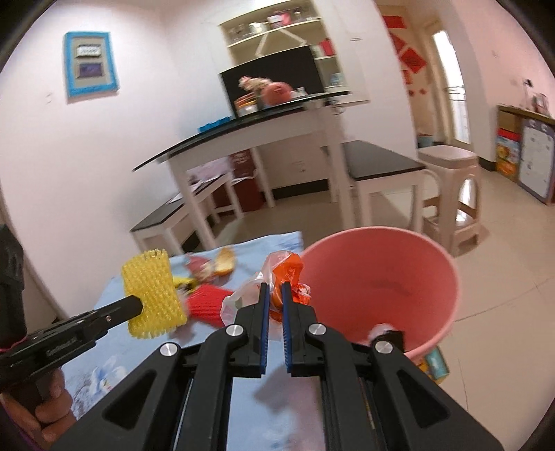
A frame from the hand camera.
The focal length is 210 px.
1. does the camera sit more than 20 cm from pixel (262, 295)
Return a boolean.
false
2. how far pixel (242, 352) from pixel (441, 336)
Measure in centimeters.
approximately 17.6 cm
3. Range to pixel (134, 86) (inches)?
approximately 39.7 in
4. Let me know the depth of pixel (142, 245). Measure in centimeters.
approximately 111.2 cm
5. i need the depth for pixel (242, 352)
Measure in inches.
approximately 2.8 in
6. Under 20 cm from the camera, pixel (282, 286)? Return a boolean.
true
